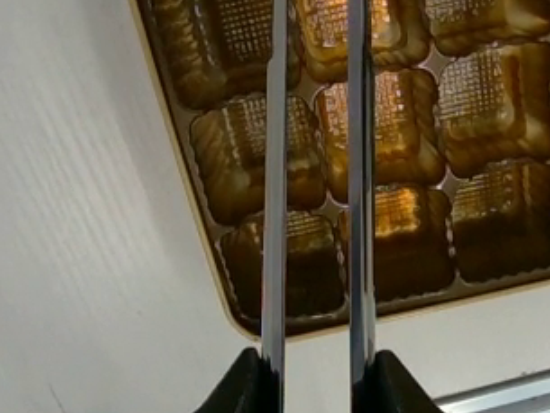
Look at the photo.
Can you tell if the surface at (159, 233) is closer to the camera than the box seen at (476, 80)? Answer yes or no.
No
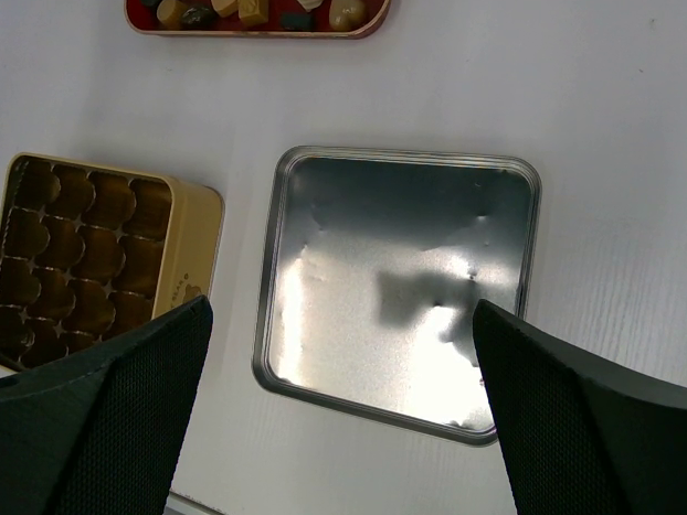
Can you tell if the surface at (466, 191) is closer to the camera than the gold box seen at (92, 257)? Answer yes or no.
Yes
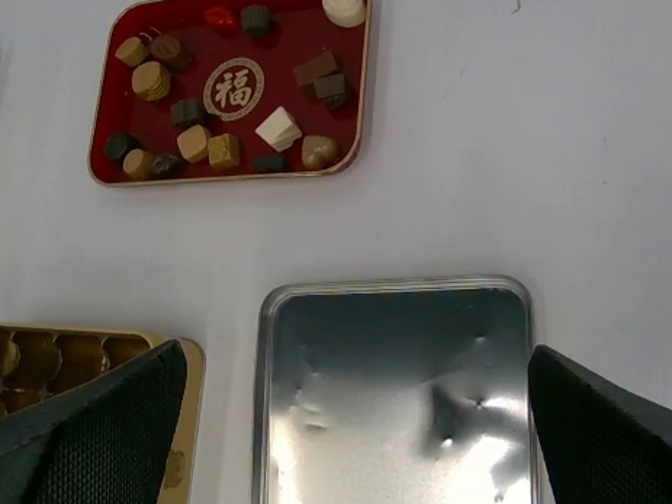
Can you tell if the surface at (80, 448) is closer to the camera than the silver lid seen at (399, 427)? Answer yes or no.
Yes
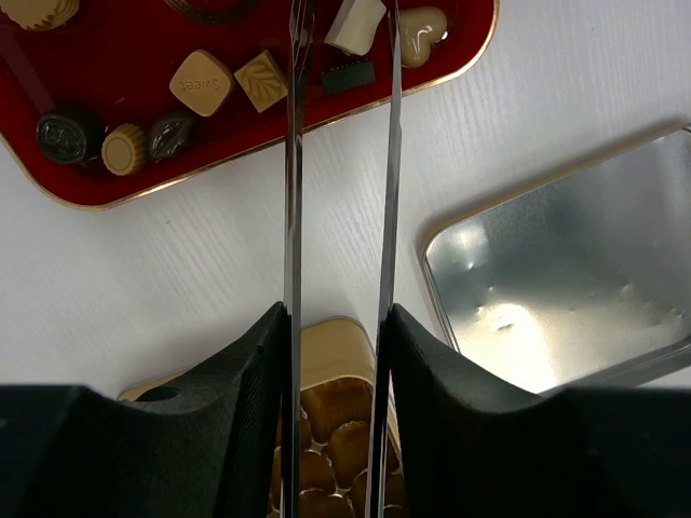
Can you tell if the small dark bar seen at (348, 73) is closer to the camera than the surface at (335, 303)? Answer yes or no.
Yes
